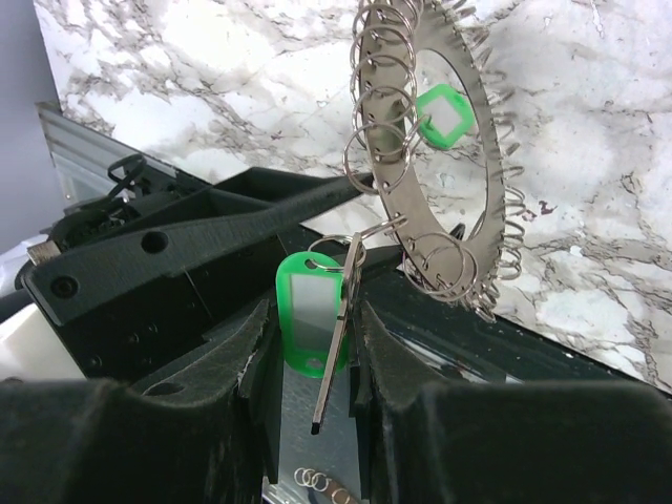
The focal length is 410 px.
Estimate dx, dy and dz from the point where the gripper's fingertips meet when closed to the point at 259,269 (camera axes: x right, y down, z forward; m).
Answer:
(-0.032, -0.013, 0.048)

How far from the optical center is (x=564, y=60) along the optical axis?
0.727 ft

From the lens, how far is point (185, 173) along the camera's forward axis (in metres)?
0.453

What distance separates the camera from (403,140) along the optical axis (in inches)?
5.73

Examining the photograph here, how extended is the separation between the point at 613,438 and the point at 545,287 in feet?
0.925

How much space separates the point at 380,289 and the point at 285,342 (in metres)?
0.251

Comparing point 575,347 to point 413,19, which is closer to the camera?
point 413,19

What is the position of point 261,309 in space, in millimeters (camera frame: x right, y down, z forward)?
(-24, 17, 129)

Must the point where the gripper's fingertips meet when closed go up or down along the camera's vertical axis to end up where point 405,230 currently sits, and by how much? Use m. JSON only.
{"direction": "up", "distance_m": 0.028}

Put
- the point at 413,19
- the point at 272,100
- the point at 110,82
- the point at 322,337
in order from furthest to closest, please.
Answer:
the point at 110,82, the point at 272,100, the point at 413,19, the point at 322,337

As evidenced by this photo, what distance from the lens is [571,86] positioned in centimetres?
22.5

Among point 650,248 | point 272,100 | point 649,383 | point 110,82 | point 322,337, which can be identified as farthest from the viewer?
point 110,82

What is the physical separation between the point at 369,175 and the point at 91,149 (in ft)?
1.739

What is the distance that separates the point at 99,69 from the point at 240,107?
21.8 centimetres

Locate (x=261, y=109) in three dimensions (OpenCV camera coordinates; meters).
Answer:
(-0.066, -0.125, 0.353)

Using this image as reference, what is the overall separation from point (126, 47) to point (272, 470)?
0.456m

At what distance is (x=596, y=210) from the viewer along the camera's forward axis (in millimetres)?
245

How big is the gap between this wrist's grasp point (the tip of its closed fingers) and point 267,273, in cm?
5.9

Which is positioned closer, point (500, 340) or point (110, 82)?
point (500, 340)

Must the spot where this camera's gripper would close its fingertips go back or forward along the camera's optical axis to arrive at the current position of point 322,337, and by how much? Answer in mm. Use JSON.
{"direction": "back", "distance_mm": 21}

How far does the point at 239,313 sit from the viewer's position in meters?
0.173

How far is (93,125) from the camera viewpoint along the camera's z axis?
513 mm

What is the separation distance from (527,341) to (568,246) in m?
0.086

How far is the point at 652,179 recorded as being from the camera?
0.732 ft

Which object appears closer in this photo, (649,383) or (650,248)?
(650,248)

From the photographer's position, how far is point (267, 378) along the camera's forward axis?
0.095 metres

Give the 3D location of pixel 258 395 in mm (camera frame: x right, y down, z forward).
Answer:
(-17, 29, 86)
